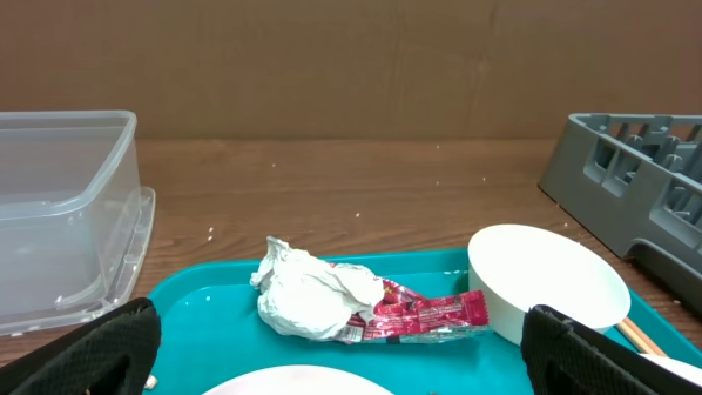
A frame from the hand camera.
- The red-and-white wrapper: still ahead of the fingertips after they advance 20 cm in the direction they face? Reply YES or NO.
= NO.
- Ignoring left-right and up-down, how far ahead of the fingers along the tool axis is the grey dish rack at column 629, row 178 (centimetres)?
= 29.8
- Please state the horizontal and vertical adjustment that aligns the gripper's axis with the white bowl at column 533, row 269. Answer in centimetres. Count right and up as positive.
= [+15.8, -12.9]
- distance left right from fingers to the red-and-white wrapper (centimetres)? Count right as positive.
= +5.4
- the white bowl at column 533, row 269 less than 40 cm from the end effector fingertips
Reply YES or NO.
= YES.
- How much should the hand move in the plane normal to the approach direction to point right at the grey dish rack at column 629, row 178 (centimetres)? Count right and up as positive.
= [+30.8, -10.0]
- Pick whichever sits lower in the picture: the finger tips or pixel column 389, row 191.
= The finger tips.
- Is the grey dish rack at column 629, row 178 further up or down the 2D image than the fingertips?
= Up.
